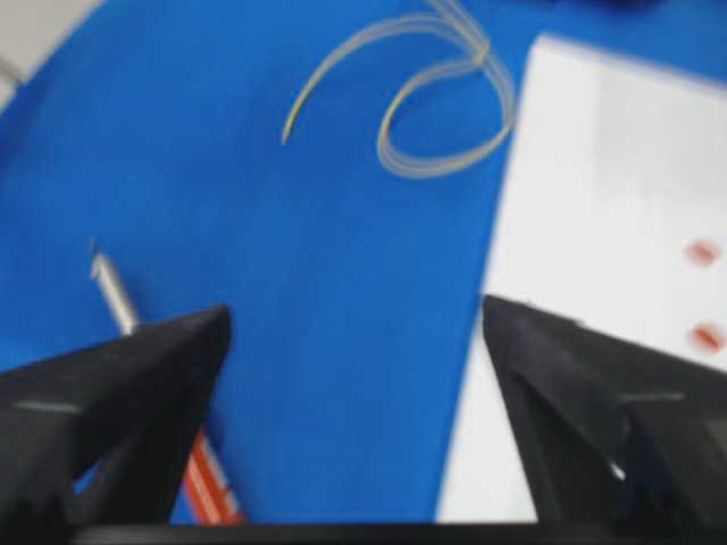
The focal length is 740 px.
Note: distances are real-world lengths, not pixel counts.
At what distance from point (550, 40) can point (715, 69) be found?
126 millimetres

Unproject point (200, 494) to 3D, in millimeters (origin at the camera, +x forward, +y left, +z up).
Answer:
(294, 63, -84)

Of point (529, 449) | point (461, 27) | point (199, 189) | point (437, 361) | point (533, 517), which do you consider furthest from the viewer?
point (461, 27)

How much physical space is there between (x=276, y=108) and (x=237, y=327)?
17.5cm

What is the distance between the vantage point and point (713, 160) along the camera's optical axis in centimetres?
48.8

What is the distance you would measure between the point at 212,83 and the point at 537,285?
24.8 centimetres

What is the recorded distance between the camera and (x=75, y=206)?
0.401 metres

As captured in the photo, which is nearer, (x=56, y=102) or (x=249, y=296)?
(x=249, y=296)

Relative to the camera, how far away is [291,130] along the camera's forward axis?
0.464 metres

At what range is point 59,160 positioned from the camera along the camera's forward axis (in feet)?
1.382

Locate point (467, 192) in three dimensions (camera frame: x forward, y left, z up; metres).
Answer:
(0.447, -0.066, 0.055)

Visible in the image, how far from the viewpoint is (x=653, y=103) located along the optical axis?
517 millimetres

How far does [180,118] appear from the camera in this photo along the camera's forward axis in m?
0.458

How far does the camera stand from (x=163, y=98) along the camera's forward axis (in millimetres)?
467

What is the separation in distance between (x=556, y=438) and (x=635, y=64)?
0.484 m

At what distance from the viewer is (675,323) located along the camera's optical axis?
39.5 centimetres

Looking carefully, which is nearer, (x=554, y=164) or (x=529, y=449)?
(x=529, y=449)

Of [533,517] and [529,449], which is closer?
[529,449]

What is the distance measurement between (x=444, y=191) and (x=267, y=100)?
13.3cm

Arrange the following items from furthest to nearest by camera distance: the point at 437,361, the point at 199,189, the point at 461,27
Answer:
the point at 461,27 → the point at 199,189 → the point at 437,361

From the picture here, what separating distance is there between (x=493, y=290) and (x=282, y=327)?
117 mm

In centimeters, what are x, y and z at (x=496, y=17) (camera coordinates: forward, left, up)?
(57.0, -10.7, 20.5)

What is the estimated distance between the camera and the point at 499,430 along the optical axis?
346 millimetres
